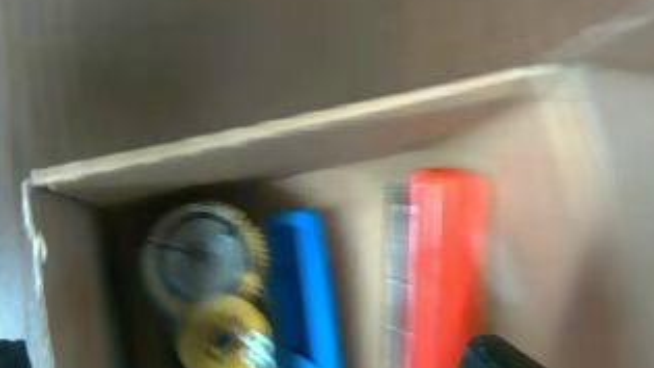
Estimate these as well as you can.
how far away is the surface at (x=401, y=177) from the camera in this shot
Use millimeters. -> Roughly 275 millimeters.
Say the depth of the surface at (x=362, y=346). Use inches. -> That's 10.5 inches.
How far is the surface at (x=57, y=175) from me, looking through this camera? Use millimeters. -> It's roughly 158 millimeters from the lens.
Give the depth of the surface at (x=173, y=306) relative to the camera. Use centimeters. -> Somewhere near 22.3 centimeters.
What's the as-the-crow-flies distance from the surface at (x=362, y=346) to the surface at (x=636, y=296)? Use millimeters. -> Best guess: 111 millimeters.
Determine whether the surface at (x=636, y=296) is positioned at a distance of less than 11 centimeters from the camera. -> Nope.
